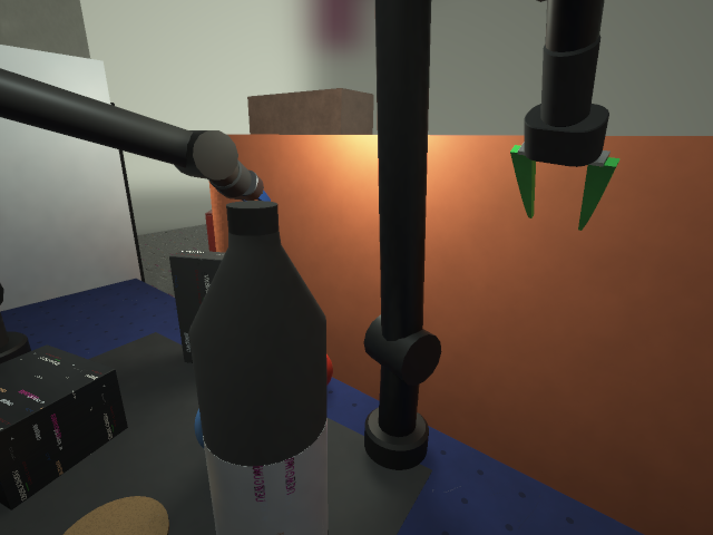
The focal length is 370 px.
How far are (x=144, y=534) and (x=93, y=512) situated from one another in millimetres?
64

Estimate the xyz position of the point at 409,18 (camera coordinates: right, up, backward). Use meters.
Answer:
(0.040, 0.186, -0.278)

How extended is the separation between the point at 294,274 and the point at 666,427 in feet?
2.022

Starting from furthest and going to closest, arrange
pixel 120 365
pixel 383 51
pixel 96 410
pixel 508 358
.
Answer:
1. pixel 508 358
2. pixel 120 365
3. pixel 96 410
4. pixel 383 51

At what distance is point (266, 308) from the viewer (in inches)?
8.41

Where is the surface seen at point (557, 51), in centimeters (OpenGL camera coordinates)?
(18.6, 19.9, -34.3)

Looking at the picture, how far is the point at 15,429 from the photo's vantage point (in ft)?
1.168

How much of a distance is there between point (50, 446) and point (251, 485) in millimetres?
298

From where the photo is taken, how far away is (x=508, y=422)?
0.690m

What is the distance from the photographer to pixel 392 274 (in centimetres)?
35.5

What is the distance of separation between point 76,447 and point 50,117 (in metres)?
0.431

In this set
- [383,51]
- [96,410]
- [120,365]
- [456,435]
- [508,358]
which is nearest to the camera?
[383,51]

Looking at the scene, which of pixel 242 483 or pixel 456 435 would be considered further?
pixel 456 435

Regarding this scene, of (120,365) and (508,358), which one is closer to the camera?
(120,365)

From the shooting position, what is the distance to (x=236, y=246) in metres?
0.218

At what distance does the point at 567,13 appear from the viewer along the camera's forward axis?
0.316 meters

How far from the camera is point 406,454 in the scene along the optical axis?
15.99 inches

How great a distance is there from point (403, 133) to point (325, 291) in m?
0.635

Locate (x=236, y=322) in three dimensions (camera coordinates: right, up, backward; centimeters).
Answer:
(-6.8, -3.1, -21.0)

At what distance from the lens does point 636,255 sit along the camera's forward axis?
0.510m

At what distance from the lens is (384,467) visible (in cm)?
41.5

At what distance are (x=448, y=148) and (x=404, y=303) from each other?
0.379m
